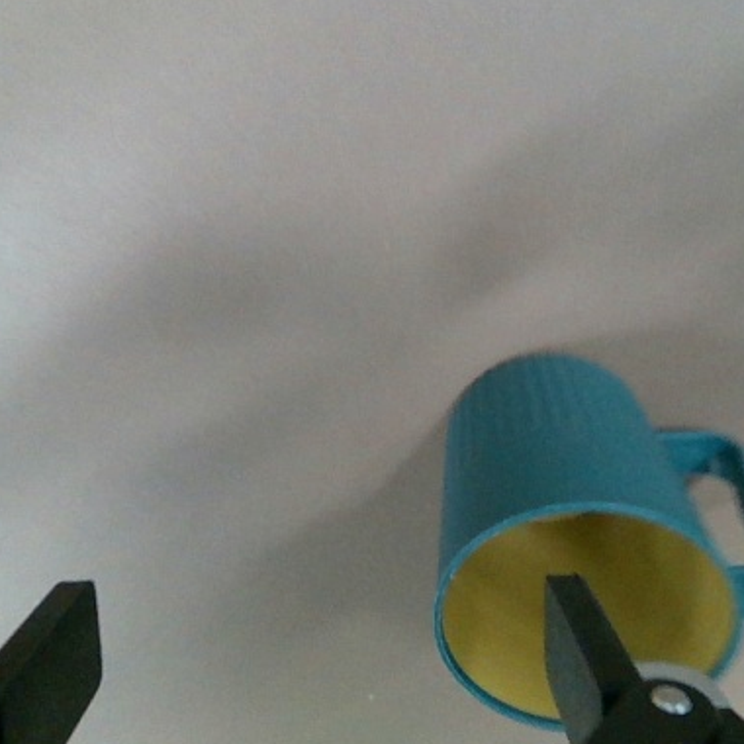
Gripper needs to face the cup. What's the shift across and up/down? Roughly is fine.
Slide 6 centimetres to the right and 1 centimetre up.
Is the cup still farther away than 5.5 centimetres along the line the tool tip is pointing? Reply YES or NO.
NO.
